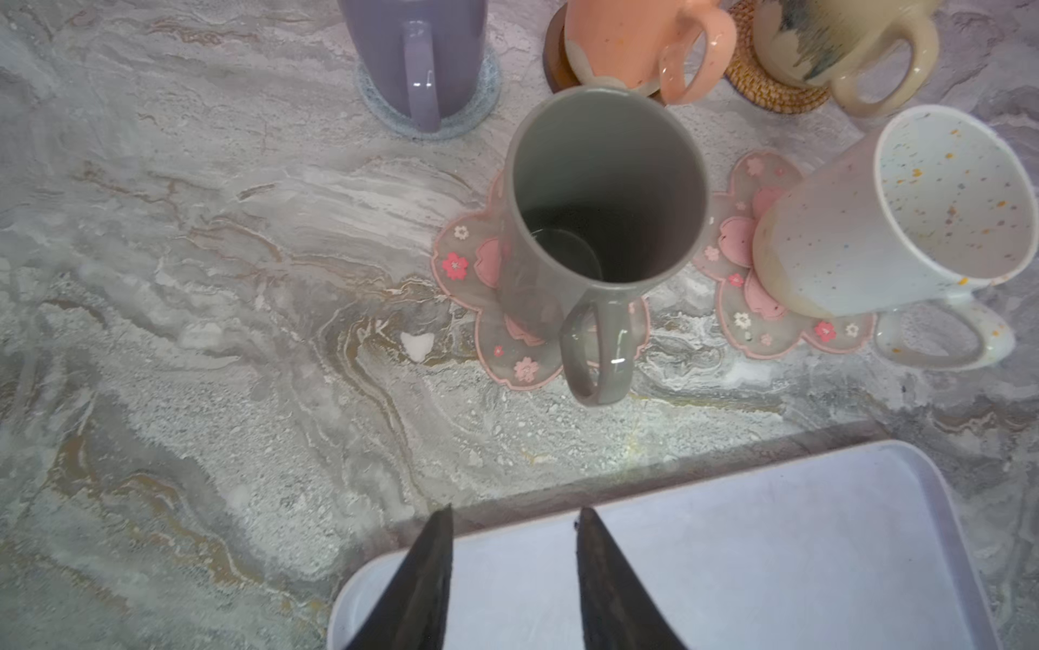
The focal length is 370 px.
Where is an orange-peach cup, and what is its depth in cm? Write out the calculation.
Location: (624, 39)
Opposite edges: (567, 52), (734, 52)
Apparent size = 734 − 567 = 167 px
Physical size ≈ 10.7 cm
Depth = focal length × physical size ÷ apparent size = 370 × 10.7 ÷ 167 = 23.7 cm
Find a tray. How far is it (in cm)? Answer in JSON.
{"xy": [731, 562], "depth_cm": 22.3}
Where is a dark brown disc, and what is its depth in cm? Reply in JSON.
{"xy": [556, 68], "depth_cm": 27.5}
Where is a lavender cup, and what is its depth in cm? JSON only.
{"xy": [415, 50], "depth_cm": 18.4}
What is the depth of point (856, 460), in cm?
24.4
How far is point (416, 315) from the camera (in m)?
0.238
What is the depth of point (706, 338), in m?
0.255
